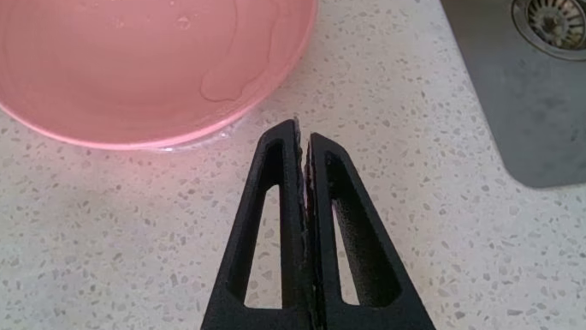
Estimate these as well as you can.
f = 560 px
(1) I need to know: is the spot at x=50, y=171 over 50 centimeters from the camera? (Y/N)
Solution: N
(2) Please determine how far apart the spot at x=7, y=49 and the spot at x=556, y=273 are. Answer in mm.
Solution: approximately 321 millimeters
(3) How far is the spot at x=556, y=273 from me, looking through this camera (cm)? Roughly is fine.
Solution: approximately 28 centimeters
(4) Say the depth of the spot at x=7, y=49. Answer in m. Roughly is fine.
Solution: approximately 0.31 meters
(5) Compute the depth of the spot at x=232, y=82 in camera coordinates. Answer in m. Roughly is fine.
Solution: approximately 0.31 meters
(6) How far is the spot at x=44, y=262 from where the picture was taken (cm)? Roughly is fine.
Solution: approximately 27 centimeters
